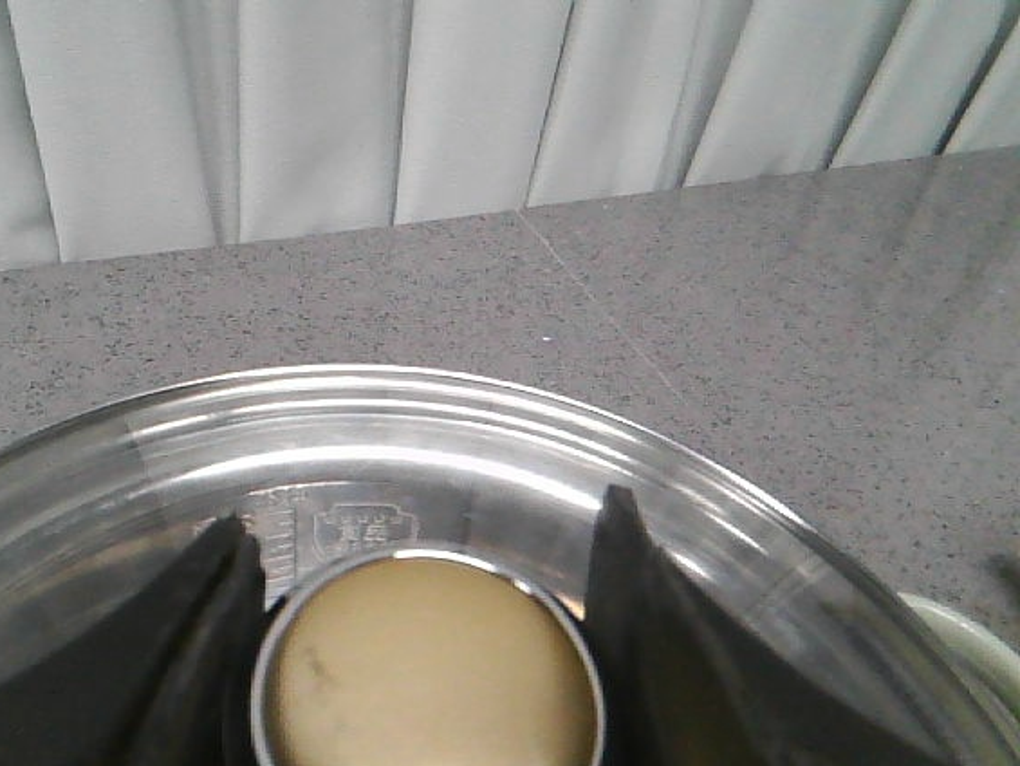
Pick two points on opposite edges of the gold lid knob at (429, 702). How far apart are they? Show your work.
True size ≈ 3.8 cm
Endpoints: (255, 727), (597, 679)
Size in pixels = √((597 − 255)² + (727 − 679)²) = 345 px
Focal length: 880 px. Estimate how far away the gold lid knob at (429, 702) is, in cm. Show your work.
Depth = focal length × true size / size in pixels = 880 × 3.8 / 345 = 9.7 cm
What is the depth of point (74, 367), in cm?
41.5
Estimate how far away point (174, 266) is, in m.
0.483
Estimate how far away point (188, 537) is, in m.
0.190
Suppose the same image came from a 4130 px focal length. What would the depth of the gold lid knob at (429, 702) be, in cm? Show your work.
Depth = focal length × true size / size in pixels = 4130 × 3.8 / 345 = 45.5 cm
